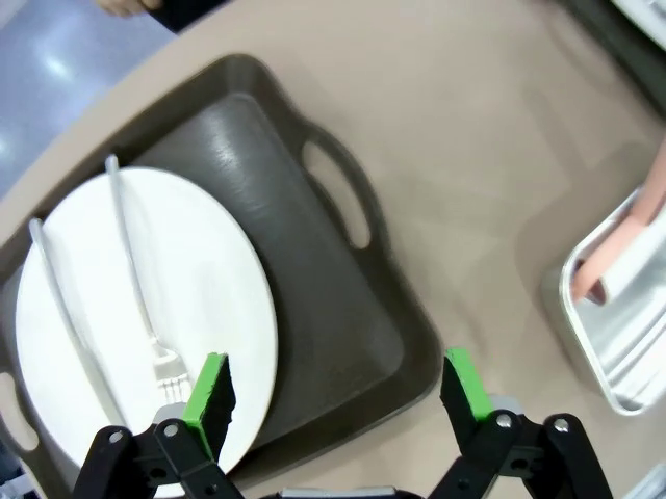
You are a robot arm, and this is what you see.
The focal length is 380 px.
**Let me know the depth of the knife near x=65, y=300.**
about 25.8 centimeters

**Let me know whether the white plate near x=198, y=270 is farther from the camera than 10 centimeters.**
yes

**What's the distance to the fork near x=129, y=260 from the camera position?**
about 24.9 centimeters

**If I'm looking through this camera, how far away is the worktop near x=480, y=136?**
about 26.1 centimeters

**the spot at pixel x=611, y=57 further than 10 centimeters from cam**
yes

